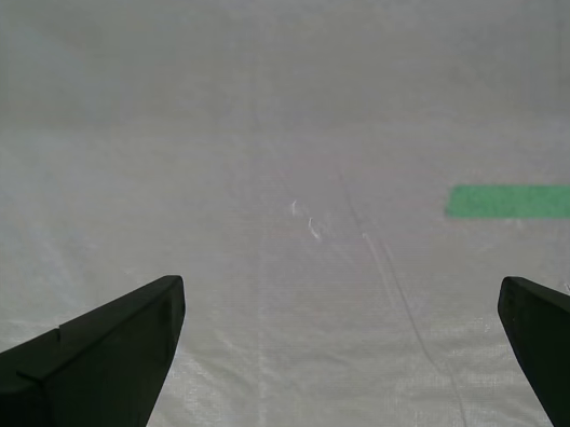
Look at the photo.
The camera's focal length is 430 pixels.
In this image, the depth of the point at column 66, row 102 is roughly 26.6 cm.
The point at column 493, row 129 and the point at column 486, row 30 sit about 5.7 cm from each other.
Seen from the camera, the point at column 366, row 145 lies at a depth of 24.6 cm.
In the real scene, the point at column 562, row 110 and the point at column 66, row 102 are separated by 29.4 cm, point to point.
